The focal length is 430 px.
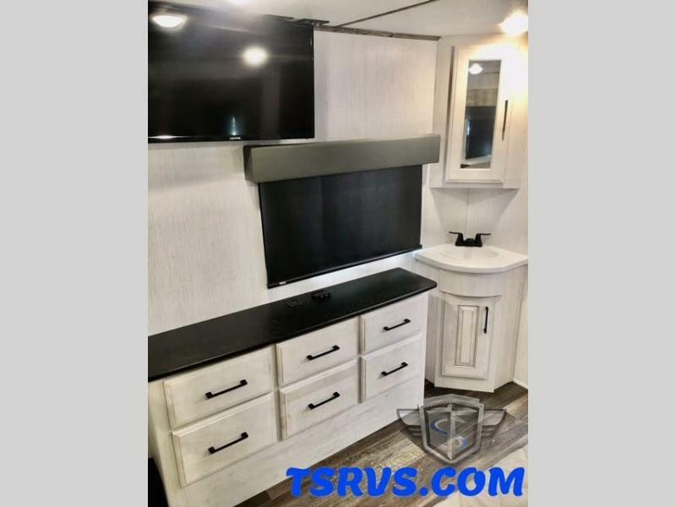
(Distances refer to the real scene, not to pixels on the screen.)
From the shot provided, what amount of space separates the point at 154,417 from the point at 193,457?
0.85 feet

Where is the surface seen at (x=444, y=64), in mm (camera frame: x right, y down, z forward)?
(602, -1072, 2455)

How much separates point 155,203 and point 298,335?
0.84m

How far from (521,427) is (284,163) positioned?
2.00m

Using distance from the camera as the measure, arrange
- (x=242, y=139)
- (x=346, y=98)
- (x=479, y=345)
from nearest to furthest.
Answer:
(x=242, y=139), (x=346, y=98), (x=479, y=345)

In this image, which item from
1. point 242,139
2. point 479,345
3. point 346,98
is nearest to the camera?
point 242,139

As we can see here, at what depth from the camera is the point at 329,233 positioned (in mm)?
2326

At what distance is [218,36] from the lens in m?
1.70

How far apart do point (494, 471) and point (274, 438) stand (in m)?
1.13

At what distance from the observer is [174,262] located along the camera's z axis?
191cm

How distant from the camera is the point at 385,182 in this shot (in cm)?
247

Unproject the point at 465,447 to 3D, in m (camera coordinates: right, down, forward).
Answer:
(0.70, 1.06, 2.37)

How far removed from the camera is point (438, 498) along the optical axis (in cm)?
204

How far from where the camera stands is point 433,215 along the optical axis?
2.77 metres

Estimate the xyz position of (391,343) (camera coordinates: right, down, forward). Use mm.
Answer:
(291, 487, 2342)

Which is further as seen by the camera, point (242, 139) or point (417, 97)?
point (417, 97)

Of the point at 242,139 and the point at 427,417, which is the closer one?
the point at 242,139

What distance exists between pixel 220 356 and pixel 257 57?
125 centimetres

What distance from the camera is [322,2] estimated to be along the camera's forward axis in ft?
5.15

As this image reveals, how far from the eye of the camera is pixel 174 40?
5.27ft

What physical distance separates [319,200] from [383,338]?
2.62ft

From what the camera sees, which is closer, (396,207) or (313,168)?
(313,168)

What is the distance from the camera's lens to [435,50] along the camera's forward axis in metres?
2.44
